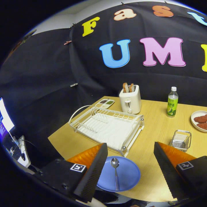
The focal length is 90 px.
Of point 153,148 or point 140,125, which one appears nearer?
point 153,148

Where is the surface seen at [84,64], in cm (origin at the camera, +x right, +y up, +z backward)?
(-25.9, 51.2, -101.7)

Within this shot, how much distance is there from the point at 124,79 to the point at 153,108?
1.351ft

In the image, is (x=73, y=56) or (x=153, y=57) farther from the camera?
(x=73, y=56)

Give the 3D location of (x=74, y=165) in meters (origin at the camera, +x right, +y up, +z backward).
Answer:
(-0.037, -0.070, -0.073)

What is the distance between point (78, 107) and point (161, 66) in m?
1.09

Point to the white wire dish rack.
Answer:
(107, 126)

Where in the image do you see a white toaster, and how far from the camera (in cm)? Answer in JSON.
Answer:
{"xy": [129, 100], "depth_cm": 55.1}

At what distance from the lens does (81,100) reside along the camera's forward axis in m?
1.25

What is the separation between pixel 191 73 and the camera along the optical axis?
17.18 inches

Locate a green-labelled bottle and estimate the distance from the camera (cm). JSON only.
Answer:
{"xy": [172, 102], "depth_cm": 41.3}

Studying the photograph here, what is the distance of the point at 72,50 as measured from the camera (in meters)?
0.99

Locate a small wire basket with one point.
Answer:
(181, 140)

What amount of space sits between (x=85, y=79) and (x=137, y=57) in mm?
681

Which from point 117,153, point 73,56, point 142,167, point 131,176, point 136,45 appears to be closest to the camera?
point 131,176

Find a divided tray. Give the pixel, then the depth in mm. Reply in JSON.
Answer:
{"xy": [103, 103], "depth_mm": 844}

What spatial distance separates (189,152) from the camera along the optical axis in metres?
0.22

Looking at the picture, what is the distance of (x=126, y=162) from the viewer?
0.30m

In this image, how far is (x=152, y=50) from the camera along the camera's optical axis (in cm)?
53.9

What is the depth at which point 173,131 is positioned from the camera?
0.36m

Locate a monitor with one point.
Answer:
(3, 117)

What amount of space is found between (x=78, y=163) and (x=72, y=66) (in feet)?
4.03

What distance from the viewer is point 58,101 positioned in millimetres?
1047
